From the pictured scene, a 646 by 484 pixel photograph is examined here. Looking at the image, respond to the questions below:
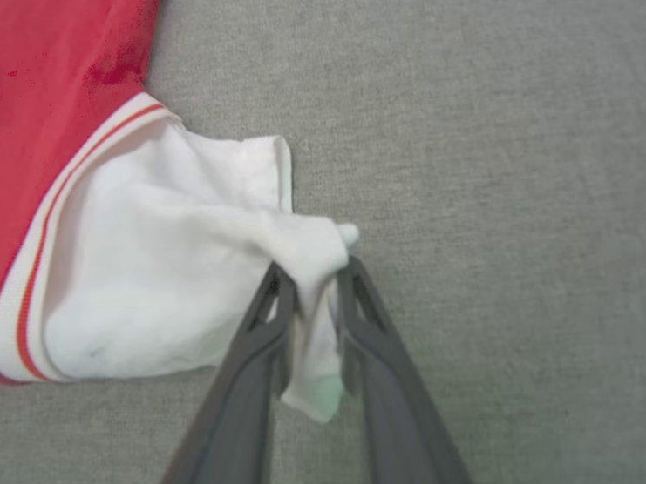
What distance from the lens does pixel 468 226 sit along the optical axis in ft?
0.474

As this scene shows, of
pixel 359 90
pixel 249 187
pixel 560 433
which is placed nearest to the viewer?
pixel 560 433

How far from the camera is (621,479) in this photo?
0.116m

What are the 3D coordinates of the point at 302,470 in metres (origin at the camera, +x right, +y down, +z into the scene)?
(-0.006, 0.068, 0.126)

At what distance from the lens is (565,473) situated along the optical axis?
11.7cm

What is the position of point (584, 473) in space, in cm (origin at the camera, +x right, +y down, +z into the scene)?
(7.2, 6.4, 11.7)

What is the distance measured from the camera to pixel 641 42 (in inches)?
6.53

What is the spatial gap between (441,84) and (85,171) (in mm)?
133

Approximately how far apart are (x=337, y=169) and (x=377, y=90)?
0.126 ft

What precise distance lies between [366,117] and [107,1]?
13.6cm

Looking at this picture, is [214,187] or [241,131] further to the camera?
[241,131]

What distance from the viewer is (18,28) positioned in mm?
190

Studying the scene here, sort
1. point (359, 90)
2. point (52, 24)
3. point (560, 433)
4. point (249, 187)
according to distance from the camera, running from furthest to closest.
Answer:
point (52, 24) > point (359, 90) > point (249, 187) > point (560, 433)

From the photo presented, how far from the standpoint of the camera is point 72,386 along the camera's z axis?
0.138 metres

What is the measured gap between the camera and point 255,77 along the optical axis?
176 millimetres

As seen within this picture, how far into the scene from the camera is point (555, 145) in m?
0.152

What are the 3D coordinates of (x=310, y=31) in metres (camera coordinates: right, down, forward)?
(-0.005, -0.091, 0.184)

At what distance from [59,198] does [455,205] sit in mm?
129

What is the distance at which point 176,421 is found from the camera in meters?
0.132

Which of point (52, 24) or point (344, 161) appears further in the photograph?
point (52, 24)

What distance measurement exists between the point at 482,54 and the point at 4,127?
19.7 centimetres

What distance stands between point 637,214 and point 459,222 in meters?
0.057

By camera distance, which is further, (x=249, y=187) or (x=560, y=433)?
(x=249, y=187)
